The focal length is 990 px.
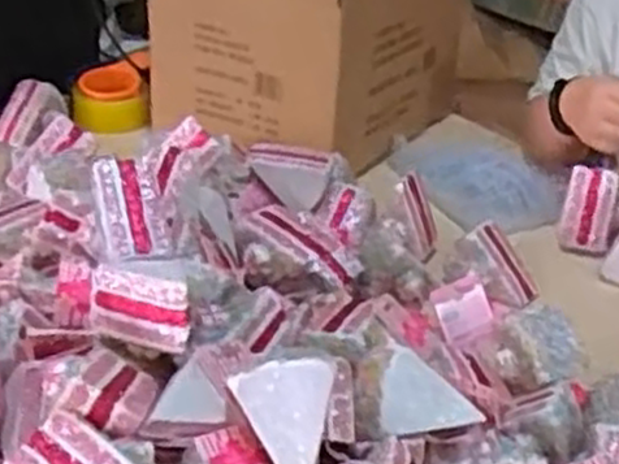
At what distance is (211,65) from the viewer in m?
1.173

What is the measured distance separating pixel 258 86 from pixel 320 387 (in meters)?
0.613

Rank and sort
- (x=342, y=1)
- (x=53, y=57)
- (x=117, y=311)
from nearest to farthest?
(x=117, y=311)
(x=342, y=1)
(x=53, y=57)

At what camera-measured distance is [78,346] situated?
0.680m

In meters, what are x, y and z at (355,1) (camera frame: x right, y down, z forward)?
(0.053, -0.263, 1.124)

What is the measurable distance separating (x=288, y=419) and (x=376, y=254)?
0.393 metres

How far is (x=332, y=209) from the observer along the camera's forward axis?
1.076m

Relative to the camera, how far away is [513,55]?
280.2cm

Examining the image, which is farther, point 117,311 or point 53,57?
point 53,57

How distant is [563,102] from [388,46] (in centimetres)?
22.3

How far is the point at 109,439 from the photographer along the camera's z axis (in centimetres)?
60.1

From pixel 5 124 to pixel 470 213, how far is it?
23.52 inches

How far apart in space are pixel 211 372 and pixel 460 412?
0.188 meters

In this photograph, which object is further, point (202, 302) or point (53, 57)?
point (53, 57)

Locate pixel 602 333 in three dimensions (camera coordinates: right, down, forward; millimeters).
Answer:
(311, 108, 1046)

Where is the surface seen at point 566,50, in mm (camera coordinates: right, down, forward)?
(362, -257, 1383)

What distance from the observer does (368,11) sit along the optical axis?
45.43 inches

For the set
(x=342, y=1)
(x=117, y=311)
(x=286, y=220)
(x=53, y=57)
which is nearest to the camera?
(x=117, y=311)

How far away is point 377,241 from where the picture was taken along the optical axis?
3.244 feet

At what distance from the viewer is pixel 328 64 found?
1.130m

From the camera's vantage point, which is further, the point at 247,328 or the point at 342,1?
the point at 342,1

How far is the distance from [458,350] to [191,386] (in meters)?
0.266

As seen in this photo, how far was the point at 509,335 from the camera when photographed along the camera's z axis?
84.5cm
